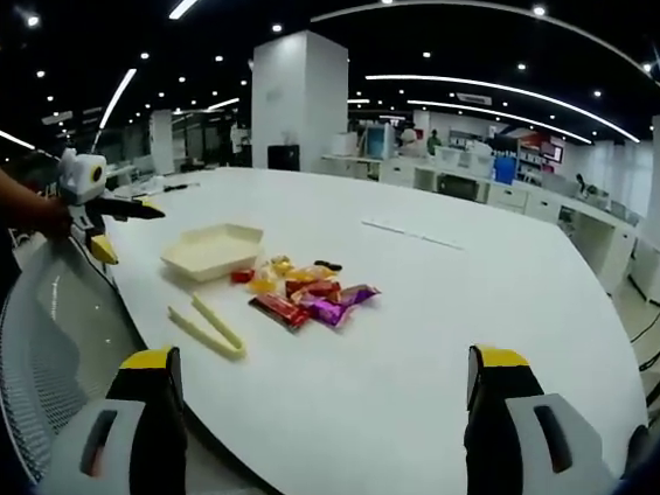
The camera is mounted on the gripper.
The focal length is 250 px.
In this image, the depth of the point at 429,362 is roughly 248 millimetres.
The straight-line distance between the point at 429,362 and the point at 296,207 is 643 millimetres.
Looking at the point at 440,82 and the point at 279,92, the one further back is the point at 440,82.
